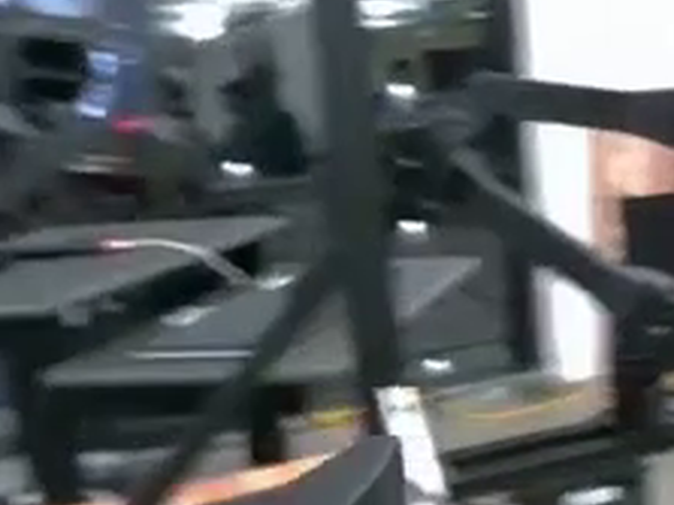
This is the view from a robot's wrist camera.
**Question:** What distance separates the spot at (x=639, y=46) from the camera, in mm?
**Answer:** Maybe 2881 mm.

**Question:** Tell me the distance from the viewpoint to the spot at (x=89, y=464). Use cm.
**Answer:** It's roughly 108.6 cm from the lens.

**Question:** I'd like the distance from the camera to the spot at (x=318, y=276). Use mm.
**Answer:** The camera is 816 mm from the spot at (x=318, y=276).

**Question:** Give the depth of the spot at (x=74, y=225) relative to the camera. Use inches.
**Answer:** Roughly 24.6 in.

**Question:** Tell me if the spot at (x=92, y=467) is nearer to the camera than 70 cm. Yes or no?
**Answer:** No.

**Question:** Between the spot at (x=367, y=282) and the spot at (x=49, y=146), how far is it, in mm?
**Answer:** Best guess: 291 mm.

